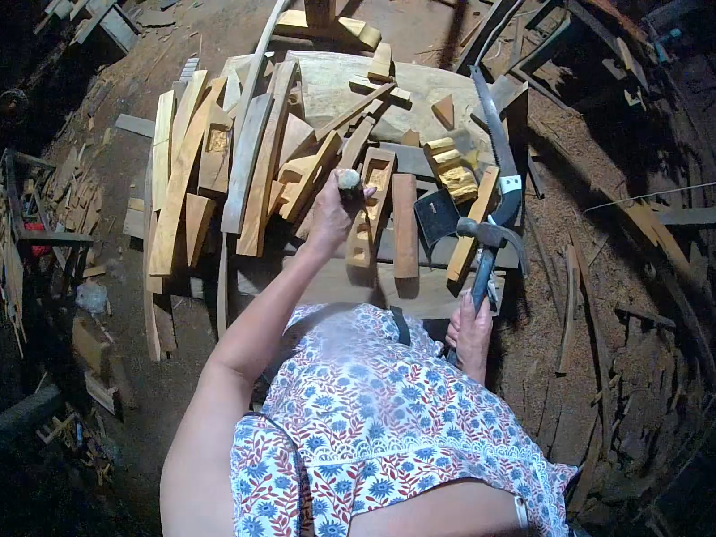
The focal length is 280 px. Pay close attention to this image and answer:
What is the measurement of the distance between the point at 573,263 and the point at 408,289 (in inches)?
52.35

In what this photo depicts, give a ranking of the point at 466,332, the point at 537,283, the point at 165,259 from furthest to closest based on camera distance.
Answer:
the point at 537,283 > the point at 165,259 > the point at 466,332

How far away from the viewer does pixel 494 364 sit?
1371mm

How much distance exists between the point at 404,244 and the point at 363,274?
10.5 cm

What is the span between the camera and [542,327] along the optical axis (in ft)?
4.310

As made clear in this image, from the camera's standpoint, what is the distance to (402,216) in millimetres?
556

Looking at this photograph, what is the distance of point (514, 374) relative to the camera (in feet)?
4.255

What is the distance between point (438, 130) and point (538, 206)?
3.414ft

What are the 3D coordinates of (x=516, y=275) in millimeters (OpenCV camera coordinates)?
(864, 36, 1334)

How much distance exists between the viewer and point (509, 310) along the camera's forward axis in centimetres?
131.9

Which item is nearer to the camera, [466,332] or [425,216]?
[466,332]

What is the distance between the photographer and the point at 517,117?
1.319 meters

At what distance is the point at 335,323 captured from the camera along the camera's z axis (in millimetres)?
395

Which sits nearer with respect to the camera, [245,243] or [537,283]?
[245,243]

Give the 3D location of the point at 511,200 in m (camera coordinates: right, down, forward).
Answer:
(0.372, -0.167, 0.585)

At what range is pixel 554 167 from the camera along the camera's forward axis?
1.298 meters

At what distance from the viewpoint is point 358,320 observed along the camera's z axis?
0.398m

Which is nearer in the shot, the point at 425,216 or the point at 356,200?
the point at 356,200

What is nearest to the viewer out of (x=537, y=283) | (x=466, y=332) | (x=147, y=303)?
(x=466, y=332)

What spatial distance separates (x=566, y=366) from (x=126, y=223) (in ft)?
8.539

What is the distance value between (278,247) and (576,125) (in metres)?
2.118

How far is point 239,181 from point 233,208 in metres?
0.055

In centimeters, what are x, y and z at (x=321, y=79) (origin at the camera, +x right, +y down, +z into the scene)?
(-10.5, -50.9, 61.1)
